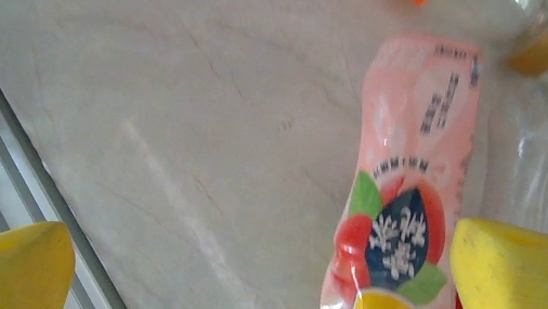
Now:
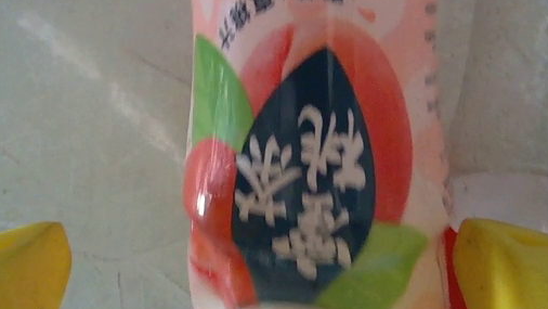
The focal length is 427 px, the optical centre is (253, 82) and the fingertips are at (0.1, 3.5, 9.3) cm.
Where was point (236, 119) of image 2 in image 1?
[374, 207]
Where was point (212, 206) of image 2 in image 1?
[358, 240]
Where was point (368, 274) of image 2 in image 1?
[420, 284]
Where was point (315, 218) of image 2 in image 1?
[402, 252]
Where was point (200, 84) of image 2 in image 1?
[358, 190]
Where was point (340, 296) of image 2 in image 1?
[407, 290]
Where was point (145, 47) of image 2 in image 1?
[312, 169]
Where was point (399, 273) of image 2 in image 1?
[433, 289]
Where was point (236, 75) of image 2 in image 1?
[378, 190]
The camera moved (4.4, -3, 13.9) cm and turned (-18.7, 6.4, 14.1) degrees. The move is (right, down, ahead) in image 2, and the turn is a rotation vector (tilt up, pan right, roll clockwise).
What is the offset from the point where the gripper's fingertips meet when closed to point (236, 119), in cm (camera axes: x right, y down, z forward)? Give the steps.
Same point in image 1: (374, 207)
Lens distortion: small
Corrected for the turn = (374, 207) rotated by (18.7, -6.4, -14.1) degrees = (330, 39)
Parallax in x = 330 - 236 = 94 px
Pixels from centre = 330 - 253 = 77 px
Depth = (focal length * move right - pixels from centre * move ahead) / parallax = (427 * 4.4 - 77 * 13.9) / 94 = (1878.8 - 1070.3) / 94 = 808.5 / 94 = 8.6 cm
Right of the camera = (x - centre x) * depth / focal length = (236 - 253) * 8.6 / 427 = -0.3 cm
Down from the camera = (y - centre y) * depth / focal length = (119 - 82) * 8.6 / 427 = 0.7 cm
From the fingertips = (right, down, depth) - fingertips = (-0.3, 0.7, 8.6) - (0.1, 3.5, 9.3) = (-0.4, -2.8, -0.7) cm
Is that point where the fingertips would close? no
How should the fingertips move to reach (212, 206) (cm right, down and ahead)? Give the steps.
Same point in image 1: (358, 240)
Lens distortion: small
Corrected for the turn = (358, 240) rotated by (18.7, -6.4, -14.1) degrees = (321, 71)
Parallax in y = 71 - 206 = -135 px
Pixels from centre = 71 - 82 = -11 px
Depth = (focal length * move down - pixels from centre * move ahead) / parallax = (427 * (-3) - (-11) * 13.9) / (-135) = (-1281 - (-152.9)) / (-135) = -1128.1 / (-135) = 8.4 cm
Right of the camera = (x - centre x) * depth / focal length = (212 - 253) * 8.4 / 427 = -0.8 cm
Down from the camera = (y - centre y) * depth / focal length = (206 - 82) * 8.4 / 427 = 2.4 cm
From the fingertips = (right, down, depth) - fingertips = (-0.8, 2.4, 8.4) - (0.1, 3.5, 9.3) = (-0.9, -1.1, -0.9) cm
Is that point where the fingertips would close? maybe
